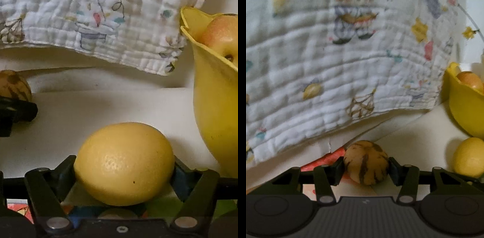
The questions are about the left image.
Q1. Determine whether the lemon at 124,162 is wider than 3 centimetres.
A1. Yes.

